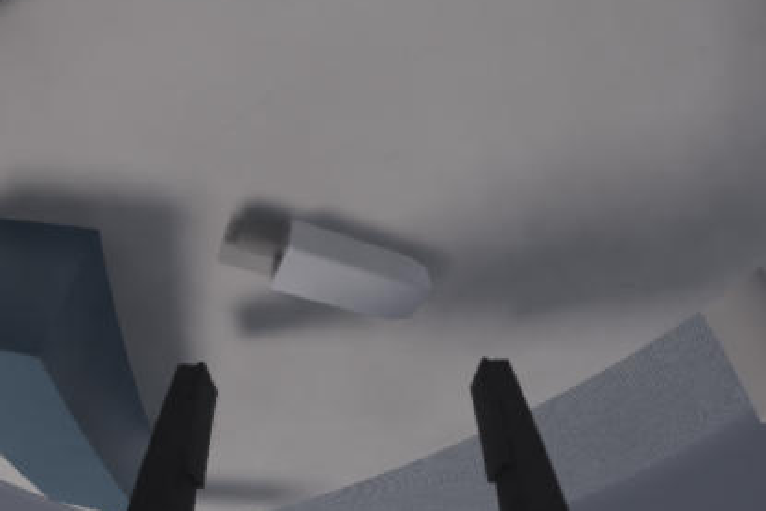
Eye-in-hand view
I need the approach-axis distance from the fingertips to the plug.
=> 0.009 meters
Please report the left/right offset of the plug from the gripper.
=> Left by 0.003 meters
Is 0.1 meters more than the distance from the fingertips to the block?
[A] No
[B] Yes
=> [B] Yes
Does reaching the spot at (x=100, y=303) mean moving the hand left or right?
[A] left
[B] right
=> [A] left
